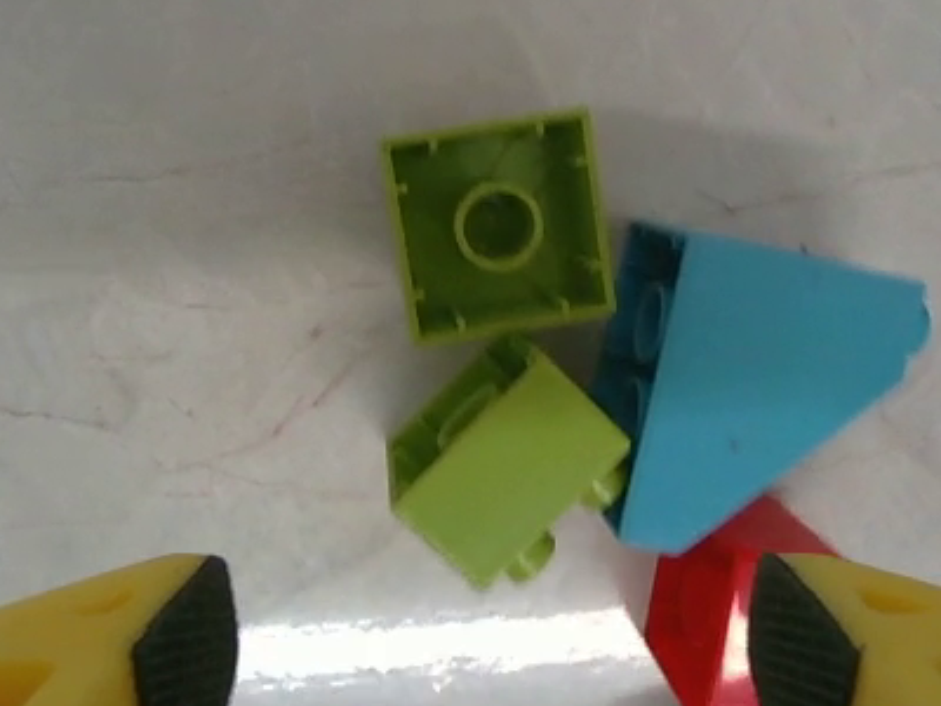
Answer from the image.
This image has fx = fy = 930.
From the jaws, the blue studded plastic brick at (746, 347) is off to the right as seen in the photo.
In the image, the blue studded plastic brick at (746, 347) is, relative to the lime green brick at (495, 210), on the right.
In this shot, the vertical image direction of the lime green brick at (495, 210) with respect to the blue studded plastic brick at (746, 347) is up.
